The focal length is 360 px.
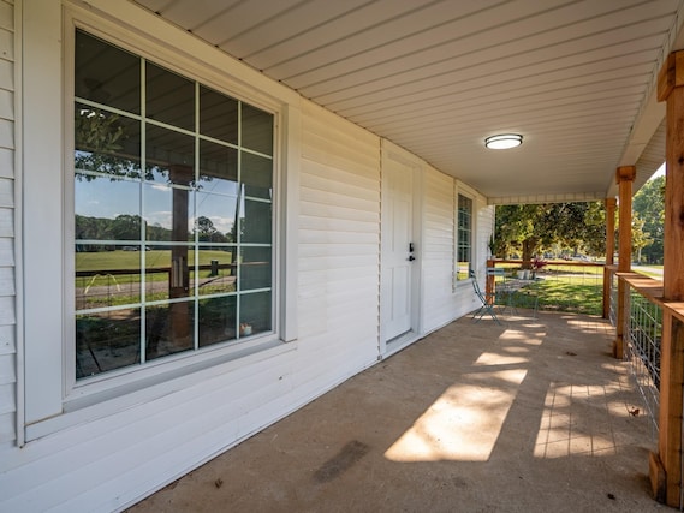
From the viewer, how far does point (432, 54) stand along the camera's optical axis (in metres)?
2.03

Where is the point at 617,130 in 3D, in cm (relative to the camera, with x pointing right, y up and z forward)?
(252, 115, 323)

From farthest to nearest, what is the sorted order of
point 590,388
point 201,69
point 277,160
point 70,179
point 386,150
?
point 386,150 → point 590,388 → point 277,160 → point 201,69 → point 70,179

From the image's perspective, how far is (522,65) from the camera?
2.11 metres

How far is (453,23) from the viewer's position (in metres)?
1.74

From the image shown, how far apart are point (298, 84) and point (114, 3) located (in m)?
1.14

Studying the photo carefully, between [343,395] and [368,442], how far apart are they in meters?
0.70

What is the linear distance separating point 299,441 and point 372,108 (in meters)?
2.50

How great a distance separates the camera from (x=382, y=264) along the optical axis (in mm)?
3885

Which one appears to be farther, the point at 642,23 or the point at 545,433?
the point at 545,433

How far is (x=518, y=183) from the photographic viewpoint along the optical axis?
19.8 ft

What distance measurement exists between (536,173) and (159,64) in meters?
5.07

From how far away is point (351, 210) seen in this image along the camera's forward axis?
3284mm

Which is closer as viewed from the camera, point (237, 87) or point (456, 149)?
point (237, 87)

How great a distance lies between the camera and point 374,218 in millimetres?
3623

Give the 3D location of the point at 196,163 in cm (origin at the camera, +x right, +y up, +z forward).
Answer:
(-83, 53, 206)

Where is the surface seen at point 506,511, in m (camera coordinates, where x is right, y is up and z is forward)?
(0.78, -1.20, 1.67)

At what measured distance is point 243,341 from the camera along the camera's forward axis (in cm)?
232

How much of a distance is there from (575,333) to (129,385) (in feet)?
18.0

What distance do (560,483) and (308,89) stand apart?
286cm

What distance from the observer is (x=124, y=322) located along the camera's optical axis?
1.75 meters

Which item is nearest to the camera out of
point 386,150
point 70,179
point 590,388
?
point 70,179

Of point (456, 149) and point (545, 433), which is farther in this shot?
point (456, 149)
